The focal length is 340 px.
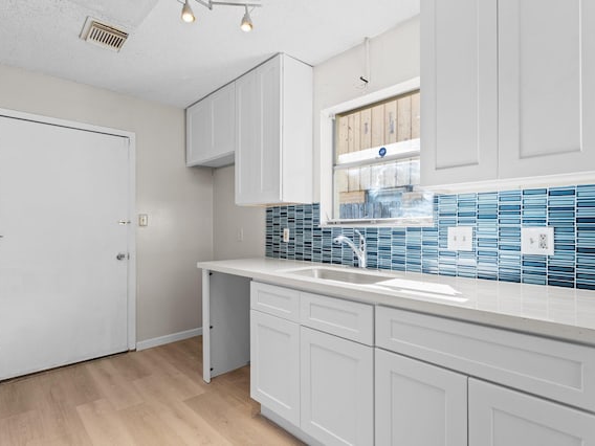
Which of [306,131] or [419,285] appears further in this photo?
[306,131]

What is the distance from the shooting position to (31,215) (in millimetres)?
2759

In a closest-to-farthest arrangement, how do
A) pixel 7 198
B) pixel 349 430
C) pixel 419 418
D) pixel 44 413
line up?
pixel 419 418
pixel 349 430
pixel 44 413
pixel 7 198

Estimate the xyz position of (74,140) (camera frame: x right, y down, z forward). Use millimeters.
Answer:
(-1893, -701, 2966)

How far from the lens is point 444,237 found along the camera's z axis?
1821 millimetres

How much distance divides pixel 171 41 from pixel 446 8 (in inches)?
68.3

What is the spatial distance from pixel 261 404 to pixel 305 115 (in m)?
2.02

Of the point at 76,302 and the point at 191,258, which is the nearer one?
the point at 76,302

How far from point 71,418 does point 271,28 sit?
2.72m

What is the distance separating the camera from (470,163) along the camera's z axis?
1401mm

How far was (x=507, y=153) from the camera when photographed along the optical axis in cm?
130

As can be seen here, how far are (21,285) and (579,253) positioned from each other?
3606mm

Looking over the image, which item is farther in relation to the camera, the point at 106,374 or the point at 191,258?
the point at 191,258

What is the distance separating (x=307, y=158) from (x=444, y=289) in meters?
1.48

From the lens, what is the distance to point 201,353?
10.5ft

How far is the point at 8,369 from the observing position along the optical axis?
268cm

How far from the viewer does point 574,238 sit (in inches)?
54.4

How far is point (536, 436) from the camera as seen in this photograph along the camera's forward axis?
0.99 meters

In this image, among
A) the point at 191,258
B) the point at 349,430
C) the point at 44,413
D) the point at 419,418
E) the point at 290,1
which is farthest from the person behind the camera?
the point at 191,258

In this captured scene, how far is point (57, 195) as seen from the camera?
2872mm

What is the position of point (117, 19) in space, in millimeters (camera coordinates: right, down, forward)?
(-1082, -1231, 2090)

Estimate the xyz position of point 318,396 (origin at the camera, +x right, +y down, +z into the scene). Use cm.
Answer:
(11, 86, 168)

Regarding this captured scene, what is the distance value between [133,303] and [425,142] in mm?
2977
